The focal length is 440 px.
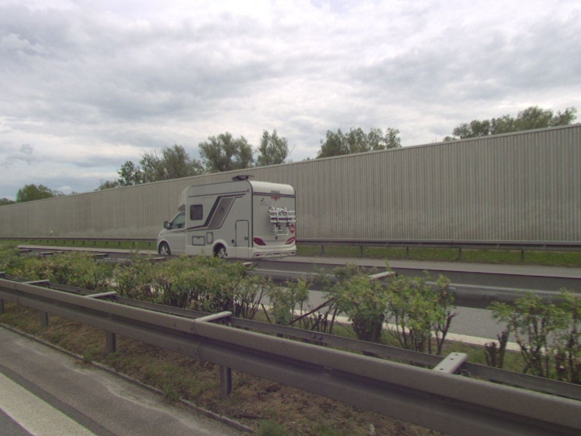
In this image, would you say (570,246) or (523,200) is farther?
(523,200)

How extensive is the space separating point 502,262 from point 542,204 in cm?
265

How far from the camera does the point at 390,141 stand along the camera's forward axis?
5534cm

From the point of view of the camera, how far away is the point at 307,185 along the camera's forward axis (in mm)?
11892

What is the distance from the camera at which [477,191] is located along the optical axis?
55.1 feet

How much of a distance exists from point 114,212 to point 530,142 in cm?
2935

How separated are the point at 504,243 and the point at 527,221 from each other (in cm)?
204

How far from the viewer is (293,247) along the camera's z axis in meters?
12.2

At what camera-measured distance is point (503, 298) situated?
3.25 meters

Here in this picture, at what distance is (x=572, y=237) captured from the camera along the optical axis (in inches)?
585

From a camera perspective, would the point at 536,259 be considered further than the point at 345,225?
Yes

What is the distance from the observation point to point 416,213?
720 inches

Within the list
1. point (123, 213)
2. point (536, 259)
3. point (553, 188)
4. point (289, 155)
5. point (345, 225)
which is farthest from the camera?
point (289, 155)

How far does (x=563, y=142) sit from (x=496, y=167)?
7.25 ft

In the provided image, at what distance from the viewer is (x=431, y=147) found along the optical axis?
1785cm

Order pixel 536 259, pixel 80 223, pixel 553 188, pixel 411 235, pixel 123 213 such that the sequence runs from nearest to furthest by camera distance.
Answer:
1. pixel 536 259
2. pixel 553 188
3. pixel 411 235
4. pixel 123 213
5. pixel 80 223

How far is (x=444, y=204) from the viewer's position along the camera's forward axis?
57.6ft

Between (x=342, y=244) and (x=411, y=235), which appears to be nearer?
(x=342, y=244)

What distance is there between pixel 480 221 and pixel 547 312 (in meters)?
14.2

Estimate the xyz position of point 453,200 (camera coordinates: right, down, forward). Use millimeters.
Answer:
(6355, -673, 17338)

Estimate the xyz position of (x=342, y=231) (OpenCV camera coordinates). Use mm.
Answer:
(1487, 383, 12576)

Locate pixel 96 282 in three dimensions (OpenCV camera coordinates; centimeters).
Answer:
(-446, 144, 1001)

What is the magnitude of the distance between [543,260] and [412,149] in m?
6.56
